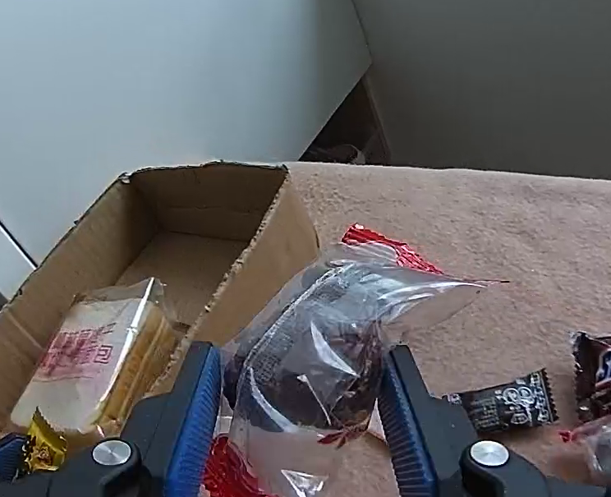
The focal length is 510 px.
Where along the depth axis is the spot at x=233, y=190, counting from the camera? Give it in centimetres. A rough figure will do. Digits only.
34
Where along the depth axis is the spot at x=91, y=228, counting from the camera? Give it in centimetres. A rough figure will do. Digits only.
36
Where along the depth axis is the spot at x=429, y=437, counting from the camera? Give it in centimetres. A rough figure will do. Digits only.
8
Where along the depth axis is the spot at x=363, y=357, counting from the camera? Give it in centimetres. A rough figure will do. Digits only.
10
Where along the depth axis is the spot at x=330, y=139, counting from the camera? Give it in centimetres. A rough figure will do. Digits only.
87
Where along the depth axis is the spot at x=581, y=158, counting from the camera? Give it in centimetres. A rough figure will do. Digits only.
73
